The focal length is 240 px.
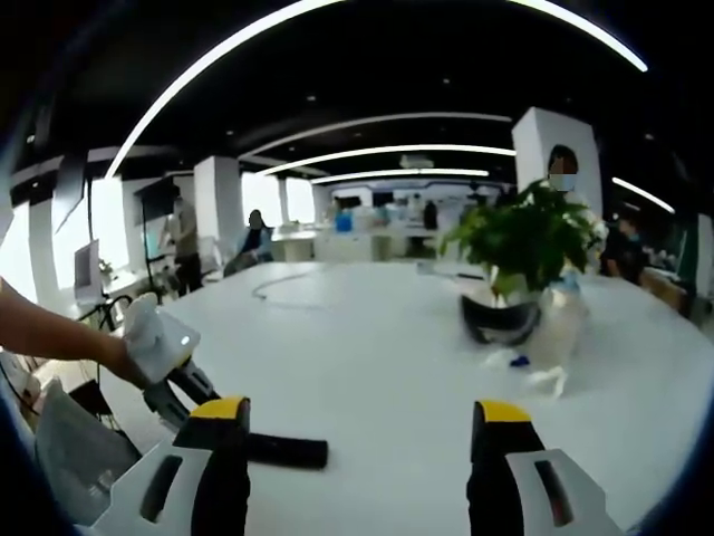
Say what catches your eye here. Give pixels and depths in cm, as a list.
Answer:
- remote (286, 449): 21.3 cm

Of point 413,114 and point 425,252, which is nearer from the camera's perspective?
point 413,114

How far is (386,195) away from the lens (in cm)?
434.0

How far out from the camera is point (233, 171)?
3133mm

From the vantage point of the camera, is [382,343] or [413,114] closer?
[382,343]

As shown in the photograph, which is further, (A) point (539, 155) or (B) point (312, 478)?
(A) point (539, 155)

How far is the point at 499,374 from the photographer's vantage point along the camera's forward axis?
0.323m

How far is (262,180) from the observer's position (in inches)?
156.47

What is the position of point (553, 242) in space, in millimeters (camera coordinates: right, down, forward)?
(356, -83, 318)

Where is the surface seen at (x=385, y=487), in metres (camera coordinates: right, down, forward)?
(0.027, 0.205, 0.178)

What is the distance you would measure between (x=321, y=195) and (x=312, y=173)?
1.753ft

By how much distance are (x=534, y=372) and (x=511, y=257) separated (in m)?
0.219

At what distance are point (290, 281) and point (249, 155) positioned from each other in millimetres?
3561

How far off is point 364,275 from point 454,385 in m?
0.676

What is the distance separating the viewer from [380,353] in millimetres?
429

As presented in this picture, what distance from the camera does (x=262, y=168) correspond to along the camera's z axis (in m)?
3.844

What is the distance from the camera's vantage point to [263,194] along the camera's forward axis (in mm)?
4046

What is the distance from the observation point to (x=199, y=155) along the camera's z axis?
2675 mm
